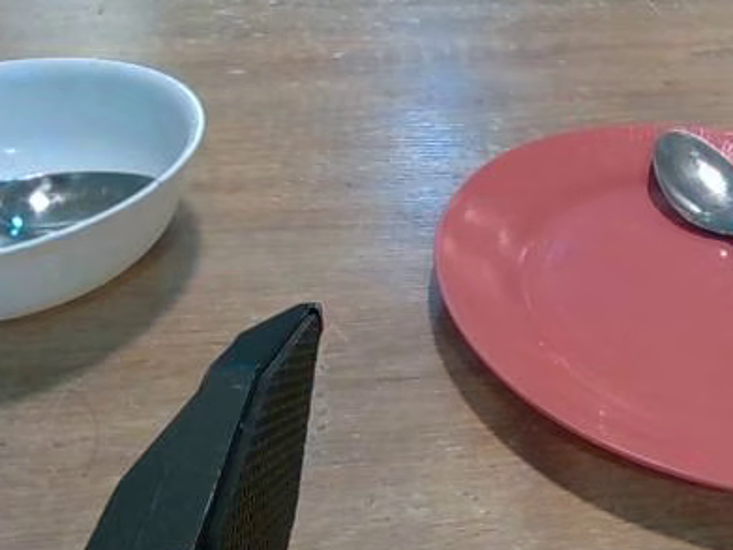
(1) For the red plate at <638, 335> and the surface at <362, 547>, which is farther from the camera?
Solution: The red plate at <638, 335>.
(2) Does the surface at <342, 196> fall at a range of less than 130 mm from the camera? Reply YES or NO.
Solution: NO.
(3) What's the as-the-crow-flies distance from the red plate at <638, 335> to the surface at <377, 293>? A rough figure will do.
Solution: 88 mm.
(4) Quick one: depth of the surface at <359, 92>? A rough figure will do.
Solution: 412 mm.
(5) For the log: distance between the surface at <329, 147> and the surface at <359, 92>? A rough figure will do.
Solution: 66 mm.
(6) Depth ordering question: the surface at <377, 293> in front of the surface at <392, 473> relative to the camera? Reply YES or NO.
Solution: NO.
